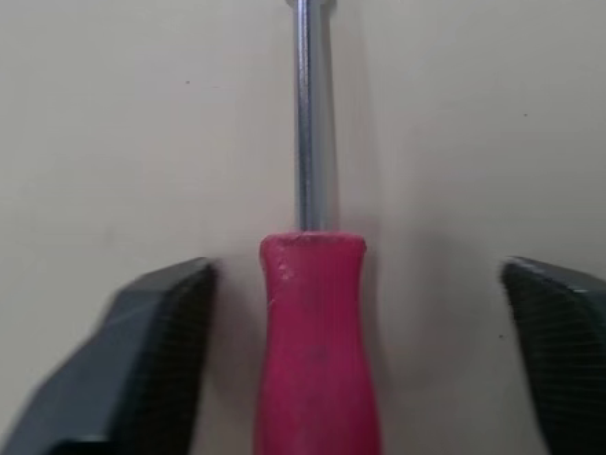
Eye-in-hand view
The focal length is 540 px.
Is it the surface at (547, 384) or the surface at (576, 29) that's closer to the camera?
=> surface at (547, 384)
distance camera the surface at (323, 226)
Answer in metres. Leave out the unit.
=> 0.102
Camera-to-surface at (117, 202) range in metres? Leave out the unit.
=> 0.102
